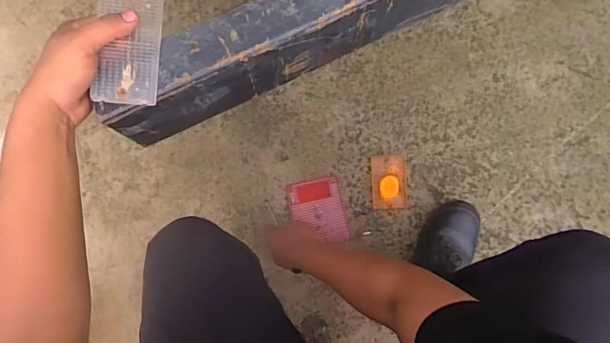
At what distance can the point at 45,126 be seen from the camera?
392mm

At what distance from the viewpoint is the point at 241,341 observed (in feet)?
1.916

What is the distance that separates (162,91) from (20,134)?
135mm

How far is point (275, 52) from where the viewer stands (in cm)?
46.0

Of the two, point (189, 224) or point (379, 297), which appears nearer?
point (379, 297)

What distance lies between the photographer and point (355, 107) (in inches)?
37.20

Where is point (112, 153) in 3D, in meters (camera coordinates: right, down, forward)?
(-0.440, -0.040, 0.941)

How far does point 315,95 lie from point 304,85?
1.39 inches

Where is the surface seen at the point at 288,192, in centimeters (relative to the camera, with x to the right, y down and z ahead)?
(-3.8, 4.8, 92.5)

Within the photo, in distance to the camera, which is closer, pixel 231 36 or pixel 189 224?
pixel 231 36

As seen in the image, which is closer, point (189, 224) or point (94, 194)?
point (189, 224)

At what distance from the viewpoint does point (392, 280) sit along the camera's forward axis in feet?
1.600

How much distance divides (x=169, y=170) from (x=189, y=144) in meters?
0.075

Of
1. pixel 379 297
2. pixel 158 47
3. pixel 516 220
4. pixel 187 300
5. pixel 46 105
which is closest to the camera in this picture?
pixel 46 105

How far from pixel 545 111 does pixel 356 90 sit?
0.427 metres

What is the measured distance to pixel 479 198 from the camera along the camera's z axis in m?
0.906

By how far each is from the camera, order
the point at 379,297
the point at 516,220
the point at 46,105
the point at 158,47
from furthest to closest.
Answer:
the point at 516,220 → the point at 379,297 → the point at 158,47 → the point at 46,105

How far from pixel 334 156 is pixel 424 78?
0.276 m

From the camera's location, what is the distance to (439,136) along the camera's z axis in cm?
92.9

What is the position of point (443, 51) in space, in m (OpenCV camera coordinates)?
(0.322, -0.279, 0.956)

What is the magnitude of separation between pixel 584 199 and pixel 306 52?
2.448 ft

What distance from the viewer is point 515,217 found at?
89.0cm

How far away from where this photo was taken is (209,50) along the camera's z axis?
439mm
